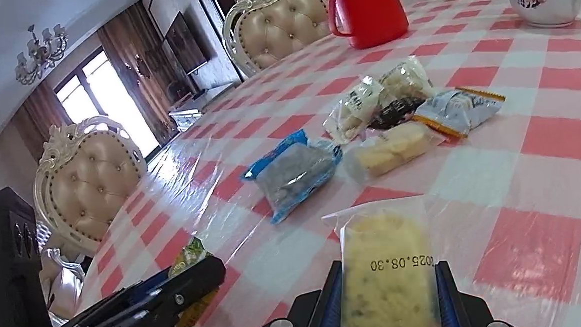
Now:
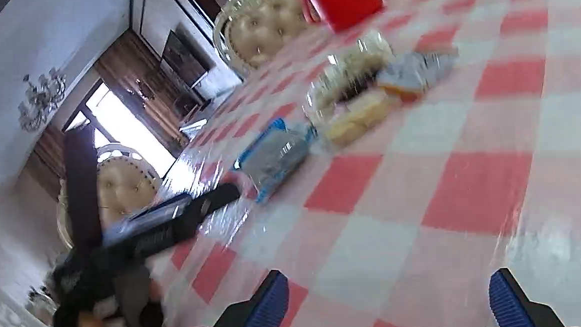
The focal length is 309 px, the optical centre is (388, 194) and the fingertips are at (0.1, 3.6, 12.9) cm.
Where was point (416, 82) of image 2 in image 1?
[463, 123]
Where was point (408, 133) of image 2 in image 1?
[451, 176]
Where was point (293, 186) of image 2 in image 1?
[313, 210]
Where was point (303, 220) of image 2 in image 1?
[328, 252]
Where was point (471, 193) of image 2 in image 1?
[524, 253]
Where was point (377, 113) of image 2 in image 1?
[418, 148]
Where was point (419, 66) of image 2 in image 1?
[467, 106]
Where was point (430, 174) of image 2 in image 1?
[479, 226]
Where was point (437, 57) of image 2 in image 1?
[481, 99]
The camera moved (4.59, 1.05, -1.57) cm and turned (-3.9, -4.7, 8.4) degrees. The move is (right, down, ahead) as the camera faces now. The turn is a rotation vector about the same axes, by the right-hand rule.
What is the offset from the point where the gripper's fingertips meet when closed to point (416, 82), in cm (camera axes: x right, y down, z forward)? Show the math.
Same point in image 1: (463, 123)
Lens distortion: small
With the camera's turn undone = (463, 123) rotated by (3.9, 4.7, -8.4) degrees = (479, 86)
Parallax in x = 479 - 416 = 63 px
Pixels from centre = 479 - 388 = 91 px
Depth = (focal length * move right - pixels from centre * move ahead) / parallax = (309 * 4.59 - 91 * (-1.57)) / 63 = (1418.31 - (-142.87)) / 63 = 1561.18 / 63 = 24.8 cm
Right of the camera ~ 2.3 cm
Down from the camera ~ -9.4 cm
Offset = (right, down, depth) - fingertips = (2.3, -9.4, 24.8) - (0.1, 3.6, 12.9) = (2.2, -13.0, 11.9) cm
Is that point where the fingertips would close? no
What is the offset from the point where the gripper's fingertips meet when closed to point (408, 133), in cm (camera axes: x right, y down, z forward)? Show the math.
Same point in image 1: (451, 176)
Lens distortion: small
With the camera's turn undone = (451, 176) rotated by (3.9, 4.7, -8.4) degrees = (473, 143)
Parallax in x = 473 - 408 = 65 px
Pixels from centre = 473 - 388 = 85 px
Depth = (focal length * move right - pixels from centre * move ahead) / parallax = (309 * 4.59 - 85 * (-1.57)) / 65 = (1418.31 - (-133.45)) / 65 = 1551.76 / 65 = 23.9 cm
Right of the camera = (x - centre x) * depth / focal length = (408 - 388) * 23.9 / 309 = 1.5 cm
Down from the camera = (y - centre y) * depth / focal length = (133 - 194) * 23.9 / 309 = -4.7 cm
Offset = (right, down, depth) - fingertips = (1.5, -4.7, 23.9) - (0.1, 3.6, 12.9) = (1.4, -8.3, 11.0) cm
Is that point where the fingertips would close? no
